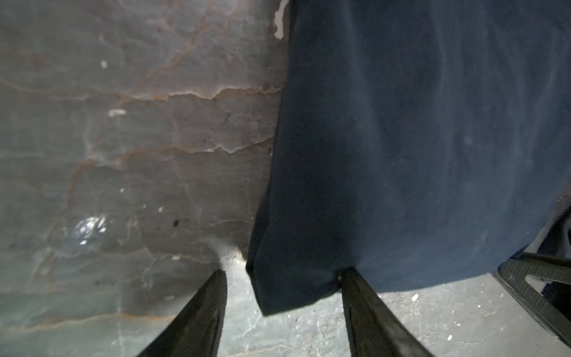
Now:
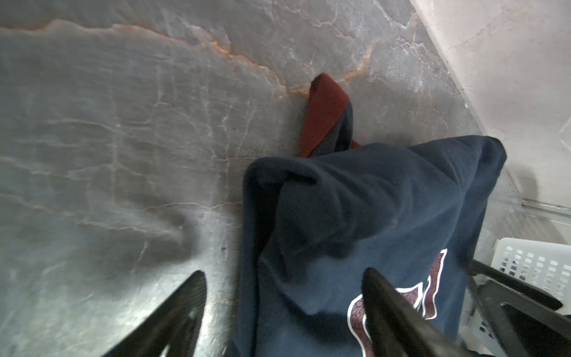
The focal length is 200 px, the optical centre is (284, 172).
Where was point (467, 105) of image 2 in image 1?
out of view
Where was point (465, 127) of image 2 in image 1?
out of view
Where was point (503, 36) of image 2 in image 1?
out of view
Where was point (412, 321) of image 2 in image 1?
on the gripper
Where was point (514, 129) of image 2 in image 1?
out of view
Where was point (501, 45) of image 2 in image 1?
out of view
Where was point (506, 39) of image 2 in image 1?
out of view
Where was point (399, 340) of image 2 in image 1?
on the gripper
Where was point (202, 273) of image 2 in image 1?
on the gripper
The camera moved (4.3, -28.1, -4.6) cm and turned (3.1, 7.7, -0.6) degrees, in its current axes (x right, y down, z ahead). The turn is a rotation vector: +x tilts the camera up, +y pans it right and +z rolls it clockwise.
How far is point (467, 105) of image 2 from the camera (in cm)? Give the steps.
In image 1: out of view, so can't triangulate
Depth ≈ 24.6 cm
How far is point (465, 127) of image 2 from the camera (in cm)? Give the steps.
In image 1: out of view, so can't triangulate
Depth ≈ 25.1 cm
